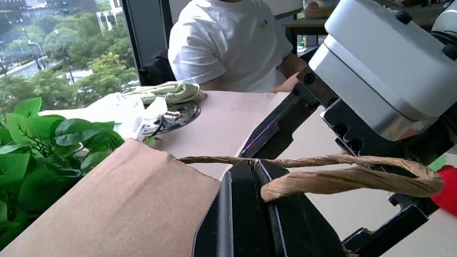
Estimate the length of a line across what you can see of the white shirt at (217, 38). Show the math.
Real span ≈ 37.0 cm
Edges: (172, 30), (289, 52)
Apparent span = √((289 - 172)² + (52 - 30)²) = 119 px
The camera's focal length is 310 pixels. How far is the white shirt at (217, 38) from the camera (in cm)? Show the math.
Depth = focal length × real span / apparent span = 310 × 37.0 / 119 = 96.4 cm
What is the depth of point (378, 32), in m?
0.096
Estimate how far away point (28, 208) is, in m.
0.353
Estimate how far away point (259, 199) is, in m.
0.071
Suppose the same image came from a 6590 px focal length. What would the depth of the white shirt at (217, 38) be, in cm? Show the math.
Depth = focal length × real span / apparent span = 6590 × 37.0 / 119 = 2049.0 cm
